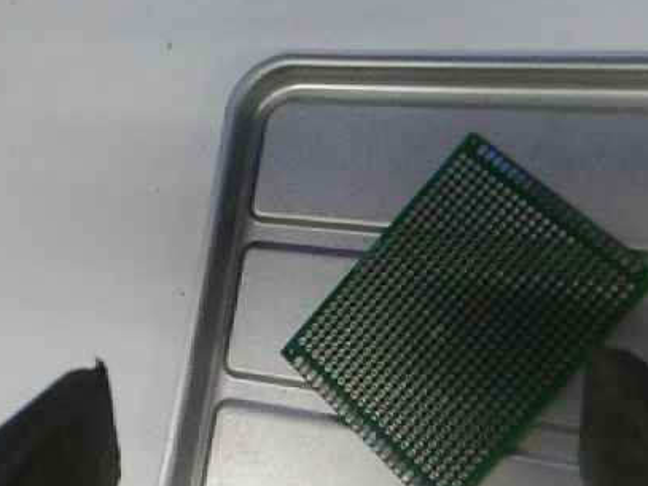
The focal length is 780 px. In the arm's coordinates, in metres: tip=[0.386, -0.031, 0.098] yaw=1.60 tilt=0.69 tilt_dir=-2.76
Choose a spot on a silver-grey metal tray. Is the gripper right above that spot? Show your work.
Silver-grey metal tray: pixel (212, 367)
Going straight down, the gripper lands at: (450, 422)
Gap right in the image ≈ -0.067 m
Gap up in the image ≈ 0.017 m
Image right, in the arm's axes = (cos(yaw), sin(yaw)) = (cos(1.60), sin(1.60)) = (-0.029, 1.000)
Image up, in the arm's axes = (-sin(yaw), cos(yaw)) = (-1.000, -0.029)
Move = gap right × image right + gap up × image up = -0.067 × (-0.029, 1.000) + 0.017 × (-1.000, -0.029) = (-0.015, -0.067) m
New position = tip + move = (0.386, -0.031) + (-0.015, -0.067) = (0.371, -0.098) m
Distance to move = √((-0.015)² + (-0.067)²) = 0.069 m
Lined up (within 0.02 m)? 0.069 ≥ 0.02, so no
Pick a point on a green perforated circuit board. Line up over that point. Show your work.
Green perforated circuit board: pixel (473, 317)
Going straight down, the gripper lands at: (450, 422)
Gap right in the image ≈ 0.008 m
Gap up in the image ≈ 0.026 m
Image right, in the arm's axes = (cos(yaw), sin(yaw)) = (cos(1.60), sin(1.60)) = (-0.029, 1.000)
Image up, in the arm's axes = (-sin(yaw), cos(yaw)) = (-1.000, -0.029)
Move = gap right × image right + gap up × image up = 0.008 × (-0.029, 1.000) + 0.026 × (-1.000, -0.029) = (-0.026, 0.007) m
New position = tip + move = (0.386, -0.031) + (-0.026, 0.007) = (0.360, -0.024) m
Distance to move = √((-0.026)² + 0.007²) = 0.027 m
Already lined up (within 0.02 m)? 0.027 ≥ 0.02, so no
